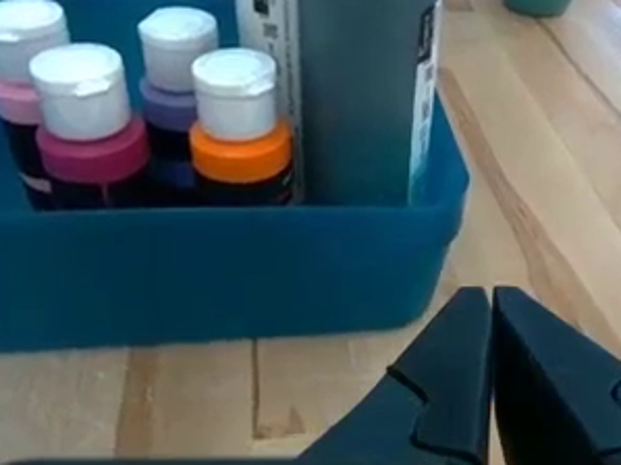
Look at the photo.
Q: How far into the scene is the point at (152,241), counting from the camera?
(A) 22.8 centimetres (B) 47.4 centimetres
A: (A)
Q: please estimate depth for the point at (115,399)
(A) 45.9 centimetres (B) 83.7 centimetres (C) 13.8 centimetres (D) 25.2 centimetres
A: (D)
Q: Please report the distance between the lens and the point at (7,310).
(A) 25.0 centimetres (B) 17.7 centimetres
A: (A)
Q: The point at (266,239) from the point at (57,34), distance?
(A) 19.9 centimetres (B) 69.5 centimetres (C) 37.2 centimetres (D) 10.6 centimetres
A: (D)
